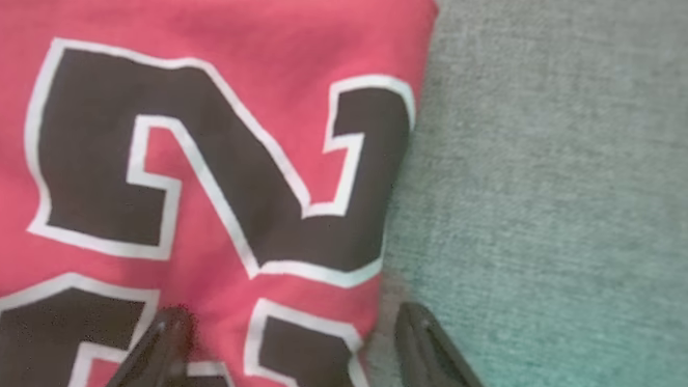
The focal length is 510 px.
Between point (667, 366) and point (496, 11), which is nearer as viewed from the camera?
point (667, 366)

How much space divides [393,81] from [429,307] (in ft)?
0.146

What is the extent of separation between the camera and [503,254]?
101 mm

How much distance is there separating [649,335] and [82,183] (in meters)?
0.111

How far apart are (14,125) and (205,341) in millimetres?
65

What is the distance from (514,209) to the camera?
0.344ft

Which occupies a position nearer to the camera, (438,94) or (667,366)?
(667,366)

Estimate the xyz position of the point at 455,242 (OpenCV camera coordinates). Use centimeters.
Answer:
(2.2, 1.0, 10.3)

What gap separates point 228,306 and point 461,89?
6.8 cm

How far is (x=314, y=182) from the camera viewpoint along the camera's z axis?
10.2cm

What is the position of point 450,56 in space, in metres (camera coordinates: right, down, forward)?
(0.023, -0.030, 0.123)

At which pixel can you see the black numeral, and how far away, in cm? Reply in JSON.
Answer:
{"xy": [200, 166], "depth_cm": 10.4}

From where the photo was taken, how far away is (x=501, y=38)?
4.84 inches

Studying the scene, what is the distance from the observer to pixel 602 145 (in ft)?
0.357

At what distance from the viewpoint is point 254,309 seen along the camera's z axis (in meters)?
0.089

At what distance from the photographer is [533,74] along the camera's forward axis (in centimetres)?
11.8

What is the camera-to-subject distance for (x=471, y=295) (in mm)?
99
